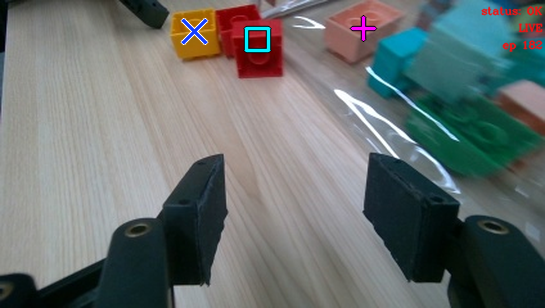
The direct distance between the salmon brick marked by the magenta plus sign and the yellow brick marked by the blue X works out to 11 centimetres.
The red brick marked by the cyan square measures 3 centimetres across.
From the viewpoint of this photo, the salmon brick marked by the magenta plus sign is 19 centimetres away.
